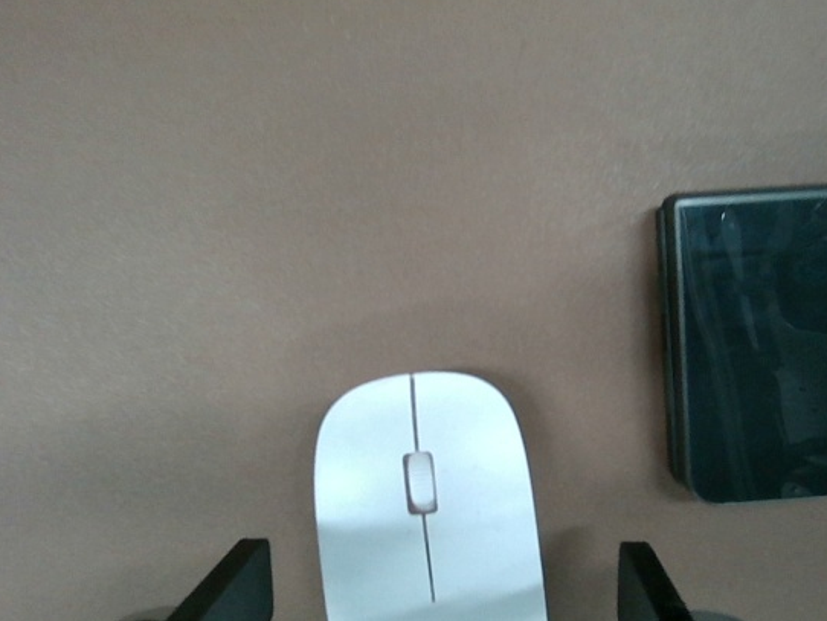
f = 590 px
Aligning the claw with the phone at (806, 339) in the tool frame takes 0.10 meters right and 0.07 meters up.
The gap between the jaw tips and the mouse at (429, 546) is about 0.02 meters.
